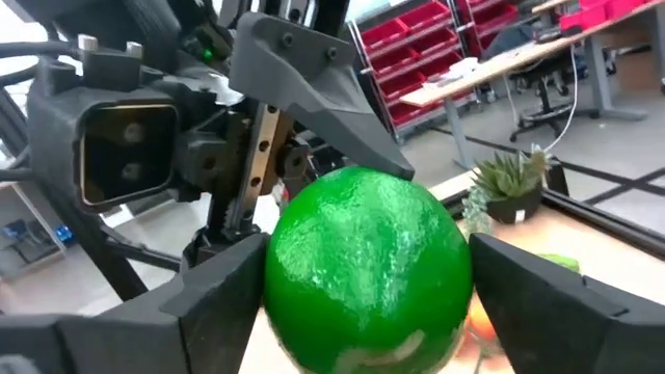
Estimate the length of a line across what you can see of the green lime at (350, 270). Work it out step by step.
Real size ≈ 5.5 cm
Edge pixels: (266, 270), (471, 270)
Size in pixels = 471 − 266 = 205 px
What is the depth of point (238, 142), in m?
0.162
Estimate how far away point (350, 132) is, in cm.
11.6
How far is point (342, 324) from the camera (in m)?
0.077
